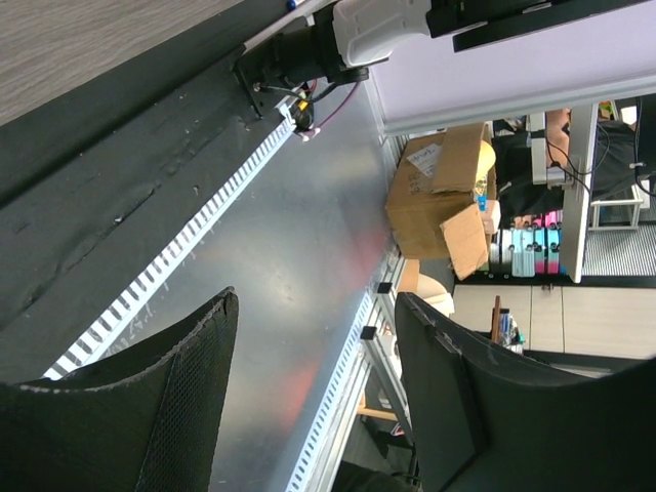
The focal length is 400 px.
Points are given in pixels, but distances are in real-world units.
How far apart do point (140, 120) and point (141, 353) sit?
327 mm

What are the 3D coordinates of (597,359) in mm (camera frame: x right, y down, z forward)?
(2668, 1106, 3960)

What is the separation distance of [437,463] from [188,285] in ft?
1.123

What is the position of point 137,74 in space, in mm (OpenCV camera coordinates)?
(-173, -157, 361)

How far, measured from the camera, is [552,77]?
727 mm

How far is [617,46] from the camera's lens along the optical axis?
0.665 metres

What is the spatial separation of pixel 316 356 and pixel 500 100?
0.600 meters

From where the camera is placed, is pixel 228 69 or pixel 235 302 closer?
pixel 235 302

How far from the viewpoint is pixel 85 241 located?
308 millimetres

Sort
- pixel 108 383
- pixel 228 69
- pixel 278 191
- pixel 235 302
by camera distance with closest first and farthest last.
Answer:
pixel 108 383 → pixel 235 302 → pixel 228 69 → pixel 278 191

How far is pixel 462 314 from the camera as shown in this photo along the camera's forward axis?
5.009m

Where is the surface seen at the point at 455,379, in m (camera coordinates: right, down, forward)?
(0.026, 0.027, 0.082)

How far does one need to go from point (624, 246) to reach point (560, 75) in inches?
202.20

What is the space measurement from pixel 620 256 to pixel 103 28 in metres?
5.680

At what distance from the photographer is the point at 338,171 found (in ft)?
2.248

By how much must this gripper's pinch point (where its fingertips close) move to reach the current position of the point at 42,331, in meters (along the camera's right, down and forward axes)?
(-0.199, 0.041, 0.131)

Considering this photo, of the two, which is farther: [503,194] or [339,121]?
[503,194]

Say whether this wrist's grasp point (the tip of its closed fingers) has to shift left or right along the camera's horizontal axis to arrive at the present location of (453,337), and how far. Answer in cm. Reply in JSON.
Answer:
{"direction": "right", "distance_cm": 3.3}

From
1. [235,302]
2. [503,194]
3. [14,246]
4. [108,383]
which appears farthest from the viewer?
[503,194]

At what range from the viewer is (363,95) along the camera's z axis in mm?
780

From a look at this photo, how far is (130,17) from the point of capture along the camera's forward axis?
0.349 meters

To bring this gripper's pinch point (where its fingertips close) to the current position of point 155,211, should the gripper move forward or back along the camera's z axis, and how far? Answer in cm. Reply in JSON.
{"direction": "forward", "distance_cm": 21.4}

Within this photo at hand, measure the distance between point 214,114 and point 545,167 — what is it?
2.547 ft

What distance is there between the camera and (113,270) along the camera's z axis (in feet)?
1.074

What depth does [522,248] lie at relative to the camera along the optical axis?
504.0 centimetres

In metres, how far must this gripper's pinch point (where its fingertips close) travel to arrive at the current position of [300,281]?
0.428

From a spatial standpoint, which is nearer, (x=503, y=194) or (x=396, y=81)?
(x=396, y=81)
